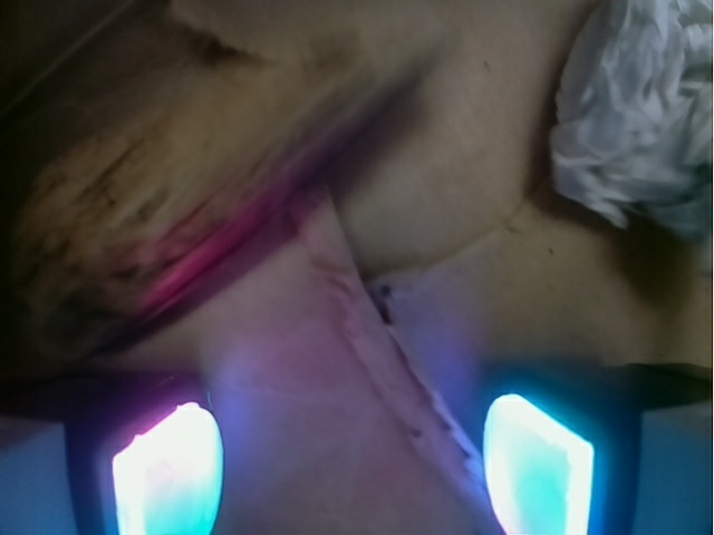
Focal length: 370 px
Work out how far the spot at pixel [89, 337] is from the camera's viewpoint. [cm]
6.4 cm
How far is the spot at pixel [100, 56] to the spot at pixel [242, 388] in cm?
6.2 cm
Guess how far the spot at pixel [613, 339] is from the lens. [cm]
7.2 cm
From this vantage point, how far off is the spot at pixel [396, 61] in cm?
6.3 cm
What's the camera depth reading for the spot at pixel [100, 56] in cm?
5.7 cm
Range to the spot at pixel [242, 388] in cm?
6.8 cm
